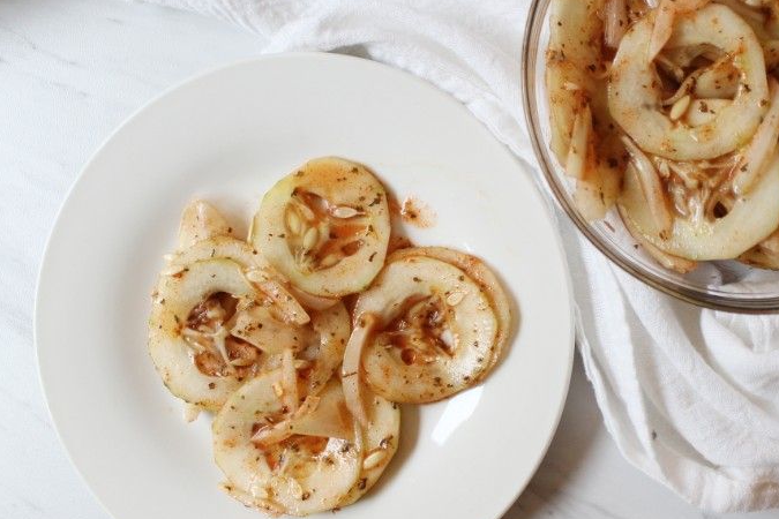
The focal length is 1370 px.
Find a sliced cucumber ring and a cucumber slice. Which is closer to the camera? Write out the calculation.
Sliced cucumber ring: pixel (712, 225), depth ≈ 45.8 cm
Cucumber slice: pixel (324, 227), depth ≈ 53.7 cm
Depths: 45.8 < 53.7
Answer: sliced cucumber ring
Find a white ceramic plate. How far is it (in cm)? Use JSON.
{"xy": [234, 172], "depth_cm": 54.0}
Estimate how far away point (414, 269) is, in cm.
53.4
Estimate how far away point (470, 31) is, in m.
0.531
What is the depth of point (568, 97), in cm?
46.2
